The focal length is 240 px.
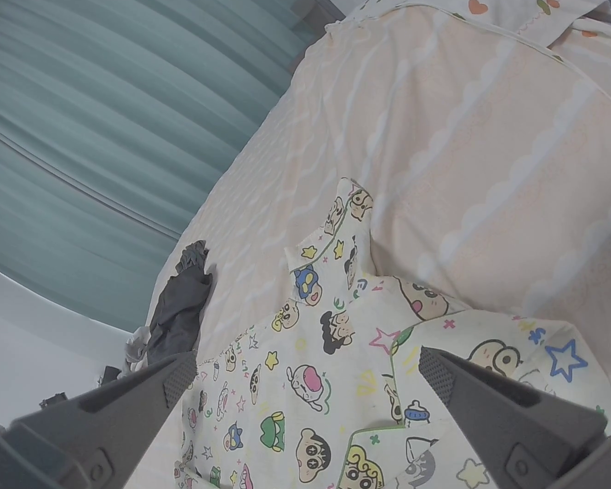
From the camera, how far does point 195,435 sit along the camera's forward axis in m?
0.350

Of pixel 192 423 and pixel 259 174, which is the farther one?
pixel 259 174

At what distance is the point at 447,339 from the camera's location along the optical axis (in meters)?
0.135

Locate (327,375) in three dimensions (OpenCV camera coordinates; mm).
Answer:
(22, 129, 219)

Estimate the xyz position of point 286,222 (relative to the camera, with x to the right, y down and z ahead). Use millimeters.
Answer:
(-34, -38, 413)

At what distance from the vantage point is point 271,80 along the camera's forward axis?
1.212 m

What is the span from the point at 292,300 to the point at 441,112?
26.5 centimetres

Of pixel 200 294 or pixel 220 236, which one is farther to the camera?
pixel 220 236

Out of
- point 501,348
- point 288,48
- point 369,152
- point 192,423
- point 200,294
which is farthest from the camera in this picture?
point 288,48

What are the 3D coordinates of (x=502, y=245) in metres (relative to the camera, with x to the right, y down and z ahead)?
(0.147, 0.002, 0.147)

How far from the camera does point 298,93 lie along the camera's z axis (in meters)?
0.508

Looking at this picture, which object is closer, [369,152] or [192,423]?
[369,152]

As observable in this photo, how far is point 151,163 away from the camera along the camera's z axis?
4.295ft

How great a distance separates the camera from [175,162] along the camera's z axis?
134.9 cm

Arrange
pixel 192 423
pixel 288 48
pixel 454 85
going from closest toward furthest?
pixel 454 85, pixel 192 423, pixel 288 48

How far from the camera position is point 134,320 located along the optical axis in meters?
2.107

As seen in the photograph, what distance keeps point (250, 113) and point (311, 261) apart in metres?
1.310

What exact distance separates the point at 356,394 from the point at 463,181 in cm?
20.7

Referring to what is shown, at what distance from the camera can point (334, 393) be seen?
0.204 m

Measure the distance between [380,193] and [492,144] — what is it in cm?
11.1

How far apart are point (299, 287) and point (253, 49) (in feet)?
4.608

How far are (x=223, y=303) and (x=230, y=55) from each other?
133.1cm

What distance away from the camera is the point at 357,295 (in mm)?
187
